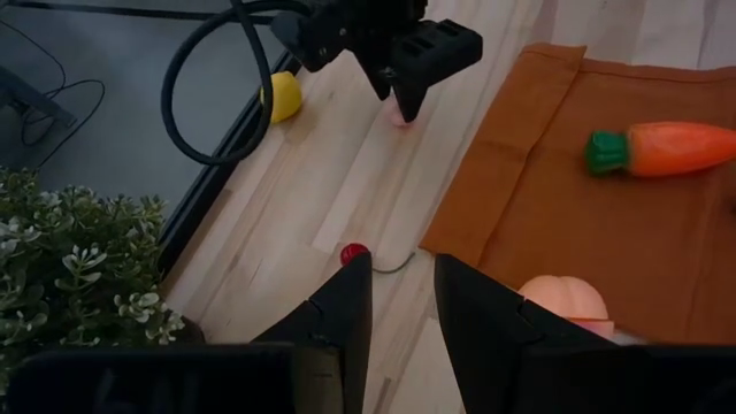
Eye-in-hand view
Q: Sideways move to line up with the bushy potted plant, please. I need it in meters.
A: left: 0.165
Q: Whether the carrot is to the gripper's right. Return a boolean.
A: True
Q: In the wrist-mounted camera's picture, how far above or below the tool's aim does the carrot appear? I need it in meters.
A: up: 0.009
Q: Give the along-axis distance from the fingertip plane to the bushy potted plant. I need it in meters.
A: 0.081
